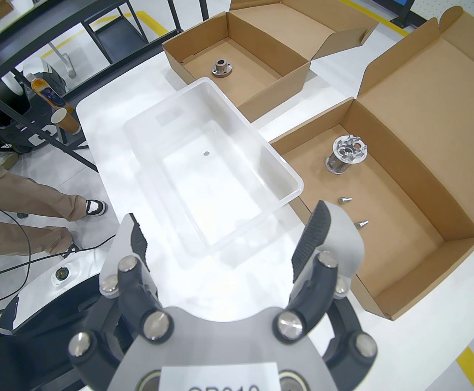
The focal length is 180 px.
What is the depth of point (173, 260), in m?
0.334
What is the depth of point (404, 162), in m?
0.301
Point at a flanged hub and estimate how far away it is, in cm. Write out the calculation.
Pixel: (221, 69)
Edge pixels: (214, 76), (227, 63)
Apparent size = sqrt((227 - 214)**2 + (76 - 63)**2) = 18 px
Physical size ~ 5.1 cm
Distance from the camera = focal length * physical size / apparent size = 180 * 5.1 / 18 = 51.0 cm
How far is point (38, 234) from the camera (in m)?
0.874
